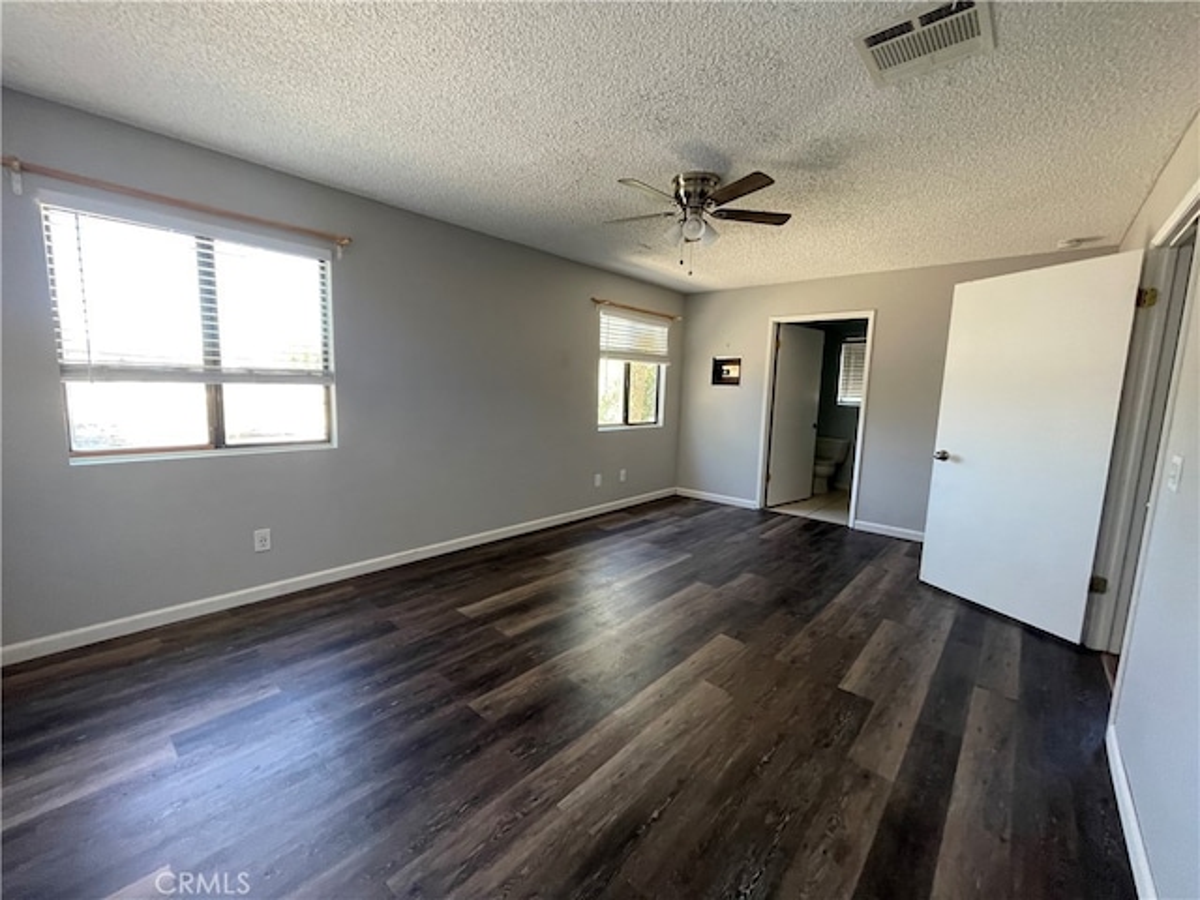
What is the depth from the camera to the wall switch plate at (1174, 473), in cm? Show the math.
Edge pixels: (1176, 453), (1171, 491)
Real span parallel to the image plane ≈ 12.9 cm
Span in the image = √((1176 − 1171)² + (491 − 453)²) = 38 px
Focal length ≈ 490 px
Distance = focal length × real span ÷ span in the image = 490 × 12.9 ÷ 38 = 166.3 cm
